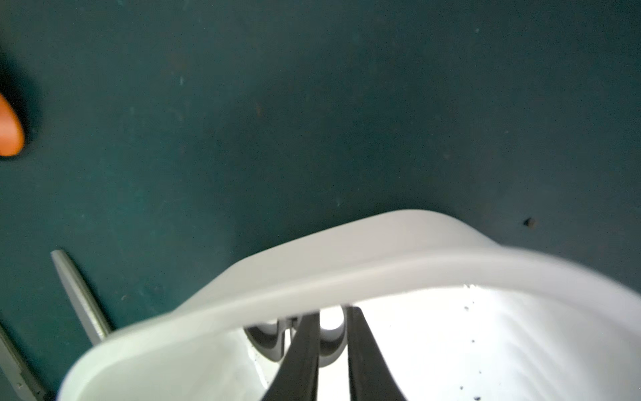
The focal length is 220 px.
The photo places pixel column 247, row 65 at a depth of 4 inches.
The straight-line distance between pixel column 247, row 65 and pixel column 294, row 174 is 2 inches.
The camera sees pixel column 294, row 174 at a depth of 4 inches.
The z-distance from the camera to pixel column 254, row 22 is 4 inches.
